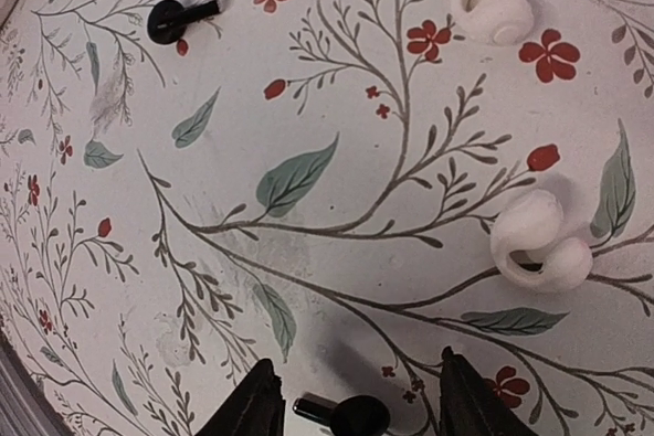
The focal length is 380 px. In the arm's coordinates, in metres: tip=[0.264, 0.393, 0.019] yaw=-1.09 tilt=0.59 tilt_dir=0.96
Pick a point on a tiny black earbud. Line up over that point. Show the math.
Tiny black earbud: pixel (359, 421)
Going straight down, the gripper lands at: (369, 360)
Error right in the picture ≈ -0.002 m
Error up in the picture ≈ -0.018 m
Picture right, in the arm's axes = (cos(yaw), sin(yaw)) = (cos(-1.09), sin(-1.09)) = (0.462, -0.887)
Picture up, in the arm's axes = (-sin(yaw), cos(yaw)) = (0.887, 0.462)
Move = error right × picture right + error up × picture up = -0.002 × (0.462, -0.887) + (-0.018) × (0.887, 0.462) = (-0.017, -0.007) m
Target = tip + move = (0.264, 0.393) + (-0.017, -0.007) = (0.247, 0.386) m
Distance to move = √((-0.017)² + (-0.007)²) = 0.018 m
Already lined up (within 0.02 m)? 0.018 < 0.02, so yes
